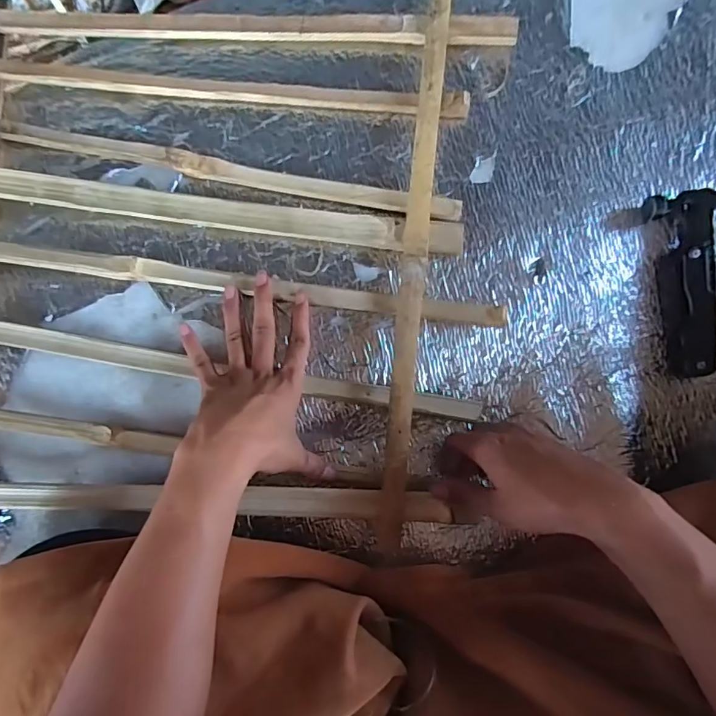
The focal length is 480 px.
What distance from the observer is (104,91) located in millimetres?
474

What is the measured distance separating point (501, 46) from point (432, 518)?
42.3cm

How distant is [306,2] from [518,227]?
288 mm

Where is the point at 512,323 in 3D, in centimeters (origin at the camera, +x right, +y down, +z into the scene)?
(13.7, -2.7, 45.8)

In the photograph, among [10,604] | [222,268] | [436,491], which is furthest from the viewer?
[222,268]

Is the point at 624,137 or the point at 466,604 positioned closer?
the point at 466,604

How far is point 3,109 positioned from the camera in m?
0.473

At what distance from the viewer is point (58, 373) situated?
41.7 centimetres

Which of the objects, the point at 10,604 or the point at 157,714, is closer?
the point at 157,714

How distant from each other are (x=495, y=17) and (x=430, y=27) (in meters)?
0.059

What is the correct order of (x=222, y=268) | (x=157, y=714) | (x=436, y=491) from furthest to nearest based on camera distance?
(x=222, y=268) > (x=436, y=491) > (x=157, y=714)

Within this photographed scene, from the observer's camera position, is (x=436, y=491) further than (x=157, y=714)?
Yes

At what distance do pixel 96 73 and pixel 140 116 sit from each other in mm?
61

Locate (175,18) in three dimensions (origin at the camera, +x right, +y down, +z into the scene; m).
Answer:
(-0.172, -0.309, 0.476)

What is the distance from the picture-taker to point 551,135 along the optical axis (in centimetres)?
47.6

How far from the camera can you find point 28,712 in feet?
0.903

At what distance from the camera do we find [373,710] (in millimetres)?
308

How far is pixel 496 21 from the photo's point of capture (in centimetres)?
47.5

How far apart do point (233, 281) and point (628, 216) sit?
0.357 m

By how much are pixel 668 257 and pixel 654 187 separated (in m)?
0.062

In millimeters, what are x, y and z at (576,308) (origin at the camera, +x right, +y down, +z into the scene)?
(195, -40, 464)

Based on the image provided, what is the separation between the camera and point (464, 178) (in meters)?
0.469

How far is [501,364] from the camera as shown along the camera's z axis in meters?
0.462
